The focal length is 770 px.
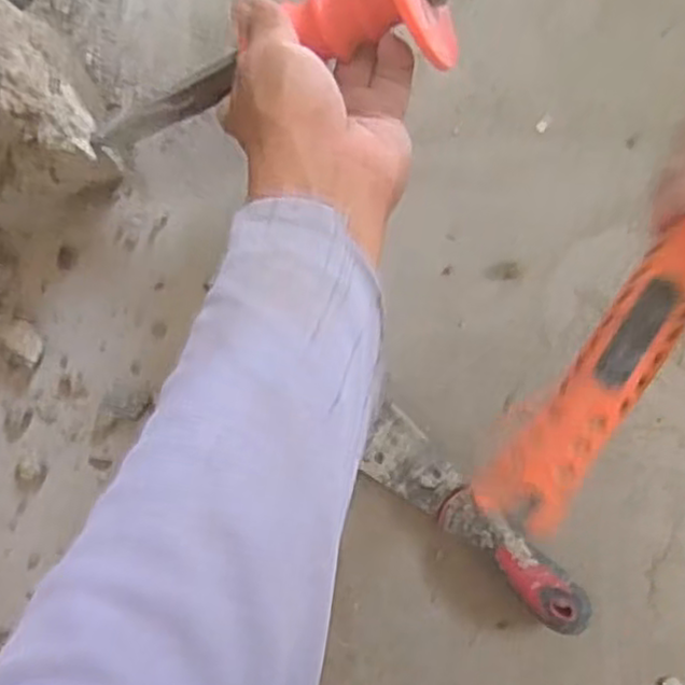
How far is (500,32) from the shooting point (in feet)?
1.490

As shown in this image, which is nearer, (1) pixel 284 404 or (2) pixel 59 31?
(1) pixel 284 404

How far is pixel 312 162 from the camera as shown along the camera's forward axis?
314 mm

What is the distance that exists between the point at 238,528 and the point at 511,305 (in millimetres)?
269

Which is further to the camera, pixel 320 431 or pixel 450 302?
pixel 450 302

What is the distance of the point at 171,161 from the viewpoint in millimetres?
484

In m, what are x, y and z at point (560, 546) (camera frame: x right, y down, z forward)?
(0.138, 0.130, 0.459)

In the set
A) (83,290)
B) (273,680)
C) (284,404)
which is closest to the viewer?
(273,680)

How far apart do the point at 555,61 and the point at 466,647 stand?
35.7 centimetres

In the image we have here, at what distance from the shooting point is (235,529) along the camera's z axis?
0.234 metres

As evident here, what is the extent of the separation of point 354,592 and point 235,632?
26.5 centimetres

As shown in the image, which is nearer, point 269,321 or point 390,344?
point 269,321

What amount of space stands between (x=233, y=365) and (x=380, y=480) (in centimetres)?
22.0

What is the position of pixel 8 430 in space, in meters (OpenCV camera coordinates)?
(-0.198, 0.057, 0.497)

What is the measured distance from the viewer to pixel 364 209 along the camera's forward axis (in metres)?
0.320

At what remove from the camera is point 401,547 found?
0.465 m

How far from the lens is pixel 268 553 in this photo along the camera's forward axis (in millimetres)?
235

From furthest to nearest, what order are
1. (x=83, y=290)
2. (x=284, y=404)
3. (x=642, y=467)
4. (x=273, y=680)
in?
(x=83, y=290), (x=642, y=467), (x=284, y=404), (x=273, y=680)

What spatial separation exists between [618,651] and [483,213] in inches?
11.28

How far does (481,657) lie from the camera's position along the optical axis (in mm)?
466

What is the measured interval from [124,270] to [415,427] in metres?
0.194

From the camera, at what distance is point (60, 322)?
49.3cm

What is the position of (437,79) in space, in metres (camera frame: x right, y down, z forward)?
(0.058, -0.147, 0.460)
